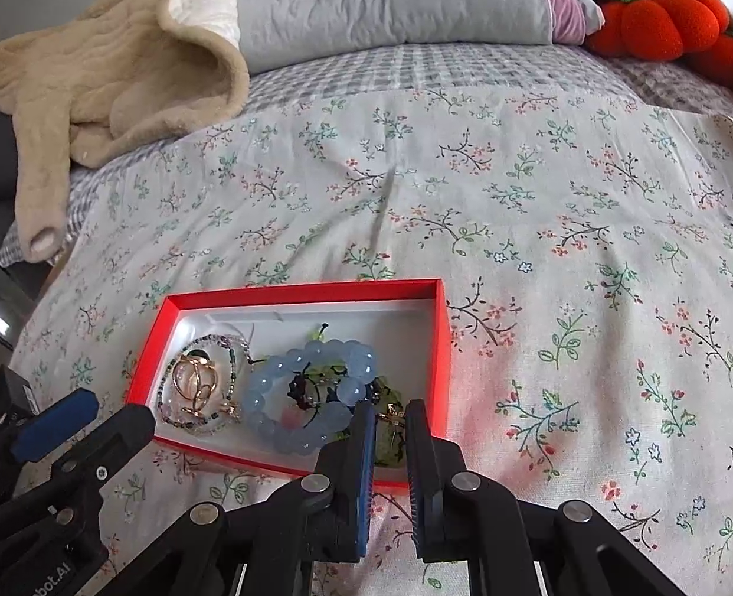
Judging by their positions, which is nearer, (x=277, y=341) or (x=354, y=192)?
(x=277, y=341)

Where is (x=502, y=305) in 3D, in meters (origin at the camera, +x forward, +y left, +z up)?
(0.210, -0.082, -0.004)

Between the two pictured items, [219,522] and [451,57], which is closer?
[219,522]

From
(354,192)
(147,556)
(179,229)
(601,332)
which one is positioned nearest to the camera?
(147,556)

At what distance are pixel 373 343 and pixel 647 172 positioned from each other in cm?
32.6

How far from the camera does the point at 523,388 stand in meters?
0.177

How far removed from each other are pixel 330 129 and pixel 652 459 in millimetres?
406

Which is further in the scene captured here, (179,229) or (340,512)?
(179,229)

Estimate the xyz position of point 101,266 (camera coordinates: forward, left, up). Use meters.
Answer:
(0.387, 0.353, 0.048)

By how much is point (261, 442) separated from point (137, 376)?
0.323ft

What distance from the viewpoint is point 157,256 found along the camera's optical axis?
13.93 inches

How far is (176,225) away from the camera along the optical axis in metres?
0.389

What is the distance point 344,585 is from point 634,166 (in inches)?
16.28

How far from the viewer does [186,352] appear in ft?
0.700

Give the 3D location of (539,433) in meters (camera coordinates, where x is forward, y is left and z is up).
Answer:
(0.162, -0.088, -0.069)

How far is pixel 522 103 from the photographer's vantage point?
31.9cm

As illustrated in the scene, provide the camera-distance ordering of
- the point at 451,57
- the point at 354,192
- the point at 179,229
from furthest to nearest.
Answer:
the point at 451,57, the point at 179,229, the point at 354,192

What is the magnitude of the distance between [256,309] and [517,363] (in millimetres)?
151

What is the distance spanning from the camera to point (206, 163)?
0.420 m

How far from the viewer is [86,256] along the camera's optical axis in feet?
1.470

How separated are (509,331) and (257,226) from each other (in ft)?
0.850

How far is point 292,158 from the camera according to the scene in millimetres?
385

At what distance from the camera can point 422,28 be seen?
0.501 m
